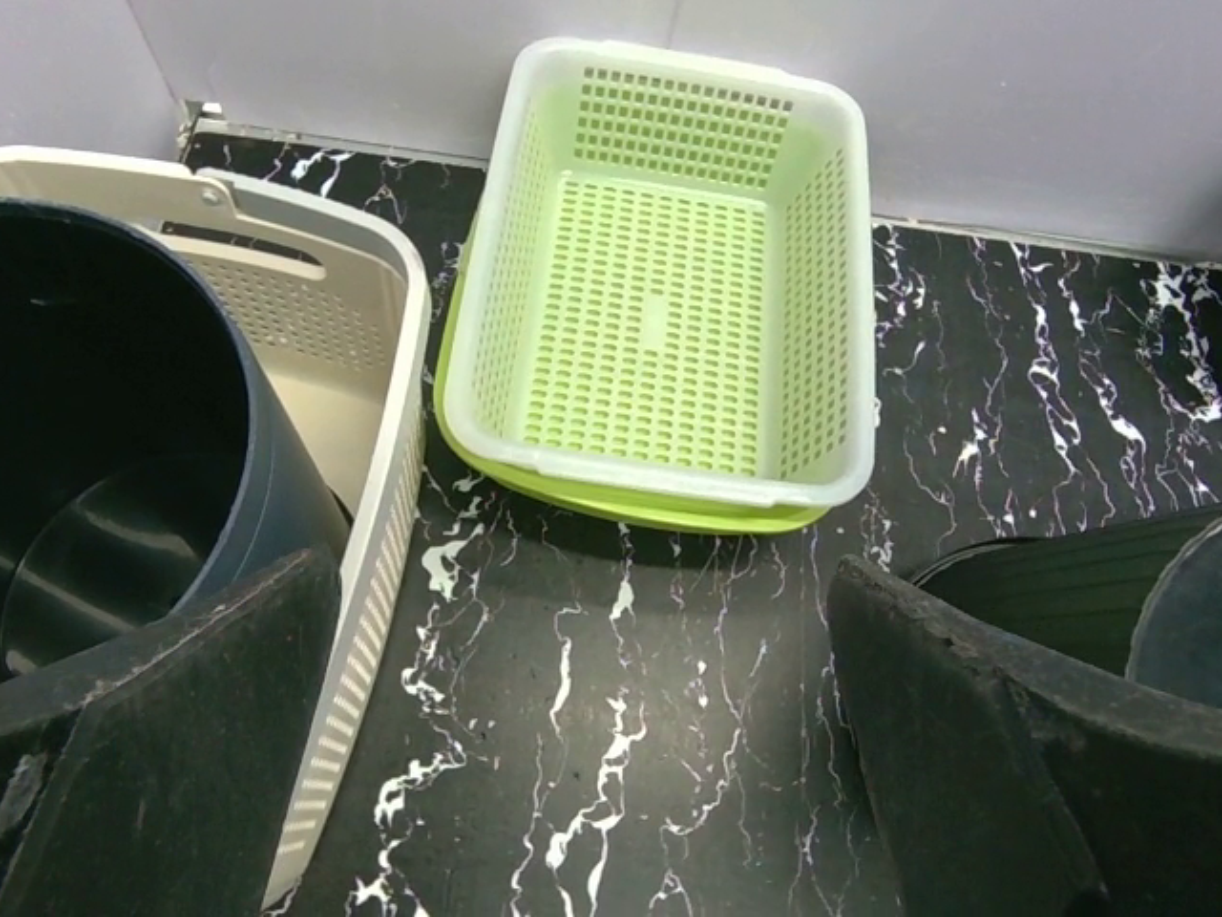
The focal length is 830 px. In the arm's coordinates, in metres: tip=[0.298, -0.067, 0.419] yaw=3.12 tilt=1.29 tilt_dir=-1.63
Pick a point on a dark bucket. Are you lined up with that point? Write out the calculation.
Dark bucket: at (25, 440)
Where the gripper would land, going straight down: (511, 757)
Offset right in the image: about -0.278 m
Offset up in the image: about 0.151 m
Image right, in the arm's axes = (cos(yaw), sin(yaw)) = (cos(3.12), sin(3.12)) = (-1.000, 0.022)
Image up, in the arm's axes = (-sin(yaw), cos(yaw)) = (-0.022, -1.000)
Move = offset right * image right + offset up * image up = -0.278 * (-1.000, 0.022) + 0.151 * (-0.022, -1.000) = (0.275, -0.157) m
Target = tip + move = (0.298, -0.067) + (0.275, -0.157) = (0.573, -0.224) m
Length of the move = sqrt(0.275^2 + (-0.157)^2) = 0.317 m
Lined up (within 0.02 m)? 0.317 >= 0.02, so no
